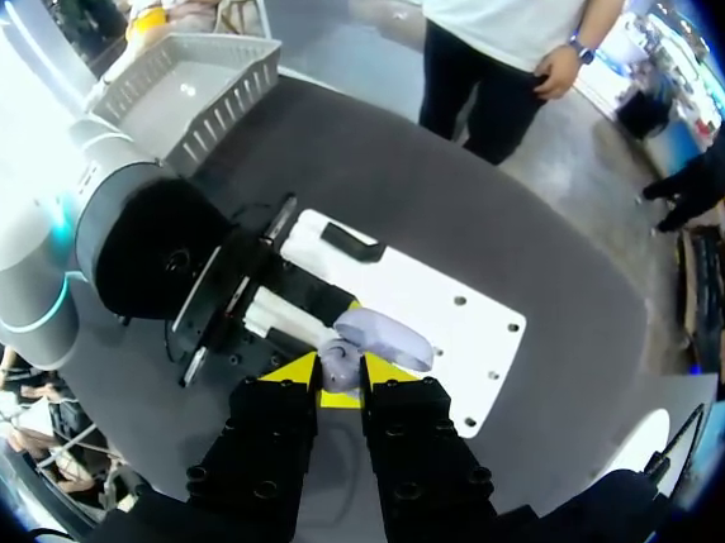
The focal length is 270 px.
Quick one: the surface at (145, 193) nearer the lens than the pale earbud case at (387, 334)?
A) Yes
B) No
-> A
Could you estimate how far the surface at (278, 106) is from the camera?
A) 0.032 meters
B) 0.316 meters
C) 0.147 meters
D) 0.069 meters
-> B
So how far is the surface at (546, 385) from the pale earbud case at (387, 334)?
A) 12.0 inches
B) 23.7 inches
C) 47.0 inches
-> A
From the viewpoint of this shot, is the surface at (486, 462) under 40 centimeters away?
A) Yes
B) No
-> A
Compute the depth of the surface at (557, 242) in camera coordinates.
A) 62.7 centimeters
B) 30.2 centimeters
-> B
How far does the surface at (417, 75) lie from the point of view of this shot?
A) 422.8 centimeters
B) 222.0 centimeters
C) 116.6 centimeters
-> C
